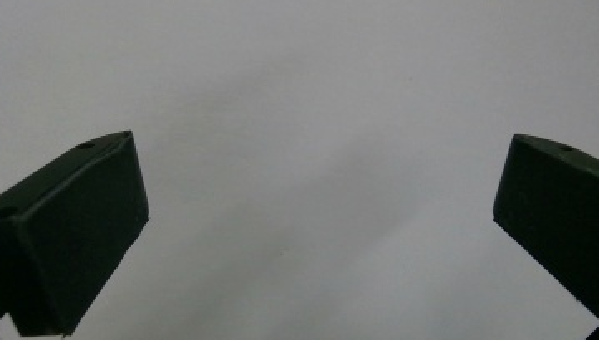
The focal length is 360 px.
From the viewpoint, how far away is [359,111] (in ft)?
0.627

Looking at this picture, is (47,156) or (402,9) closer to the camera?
(47,156)

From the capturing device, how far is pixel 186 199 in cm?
16.2

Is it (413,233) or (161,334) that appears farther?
(413,233)

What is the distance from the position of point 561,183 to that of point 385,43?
162 mm

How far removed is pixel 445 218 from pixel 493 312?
0.045m

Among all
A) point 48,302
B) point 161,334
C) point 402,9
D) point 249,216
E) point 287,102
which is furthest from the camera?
point 402,9

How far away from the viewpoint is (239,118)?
0.183m

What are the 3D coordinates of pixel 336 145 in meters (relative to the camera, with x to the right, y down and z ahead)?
(0.018, -0.012, 0.181)

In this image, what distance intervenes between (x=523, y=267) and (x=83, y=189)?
0.178 metres

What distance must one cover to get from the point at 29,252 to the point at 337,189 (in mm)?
130

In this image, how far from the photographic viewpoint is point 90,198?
6.9cm

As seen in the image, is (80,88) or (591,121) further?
(591,121)

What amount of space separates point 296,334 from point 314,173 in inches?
2.83

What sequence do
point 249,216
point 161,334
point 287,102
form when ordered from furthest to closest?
point 287,102
point 249,216
point 161,334

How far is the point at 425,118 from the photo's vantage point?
0.634 feet

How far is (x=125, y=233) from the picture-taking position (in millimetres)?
80

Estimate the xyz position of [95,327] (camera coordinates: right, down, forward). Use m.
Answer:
(-0.079, 0.061, 0.137)

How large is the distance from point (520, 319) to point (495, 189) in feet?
0.199

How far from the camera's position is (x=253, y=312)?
0.473 ft

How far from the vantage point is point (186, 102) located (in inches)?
7.24

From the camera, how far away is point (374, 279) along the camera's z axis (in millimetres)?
154

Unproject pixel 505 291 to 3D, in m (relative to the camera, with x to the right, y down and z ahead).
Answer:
(0.092, 0.054, 0.158)
